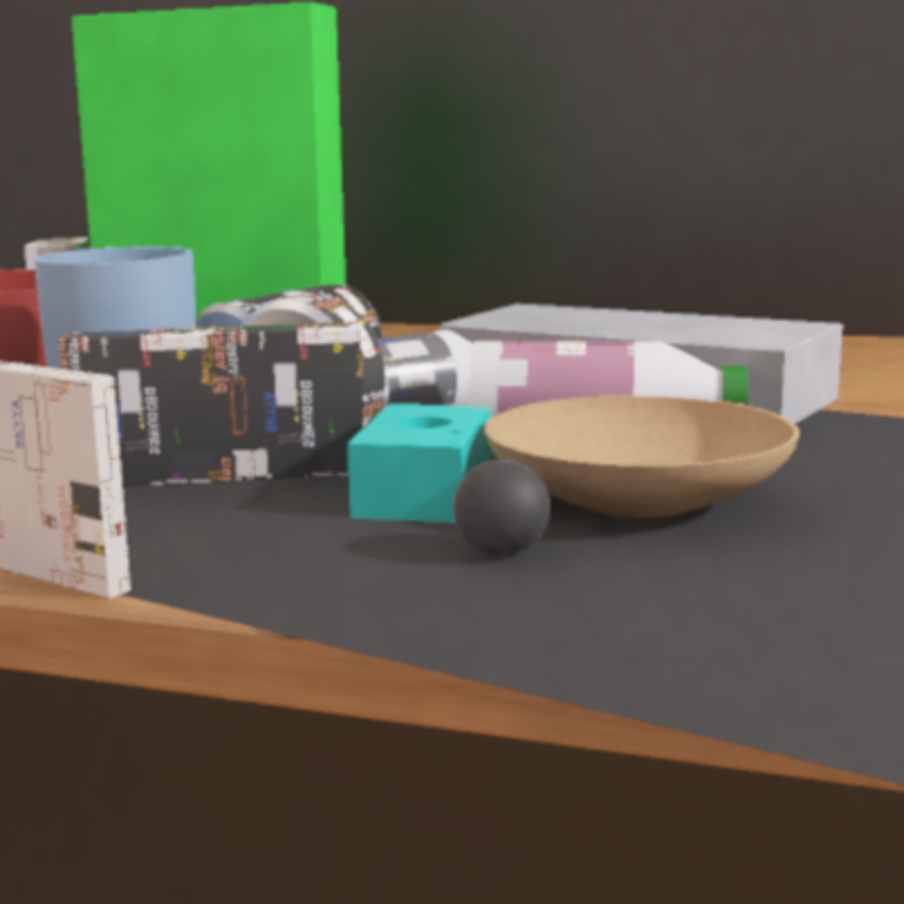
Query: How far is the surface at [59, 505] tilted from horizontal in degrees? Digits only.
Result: 90
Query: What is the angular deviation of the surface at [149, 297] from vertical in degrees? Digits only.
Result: 1
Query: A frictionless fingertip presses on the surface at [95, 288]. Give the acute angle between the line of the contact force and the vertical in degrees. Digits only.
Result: 90
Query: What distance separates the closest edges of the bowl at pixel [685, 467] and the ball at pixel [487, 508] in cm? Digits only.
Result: 1.2
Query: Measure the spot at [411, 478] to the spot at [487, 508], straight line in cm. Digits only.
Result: 7.5
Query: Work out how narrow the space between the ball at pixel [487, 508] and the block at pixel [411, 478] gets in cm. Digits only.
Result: 2.8
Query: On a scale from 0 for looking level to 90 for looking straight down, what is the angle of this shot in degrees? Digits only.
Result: 14
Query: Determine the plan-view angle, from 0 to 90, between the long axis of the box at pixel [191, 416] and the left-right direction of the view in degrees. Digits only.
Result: 7
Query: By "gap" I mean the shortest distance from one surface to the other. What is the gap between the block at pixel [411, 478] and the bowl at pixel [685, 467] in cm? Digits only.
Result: 0.5
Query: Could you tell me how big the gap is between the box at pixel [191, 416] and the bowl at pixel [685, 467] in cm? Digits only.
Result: 7.1
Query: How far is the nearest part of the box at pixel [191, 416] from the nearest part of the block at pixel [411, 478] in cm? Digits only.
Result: 1.1
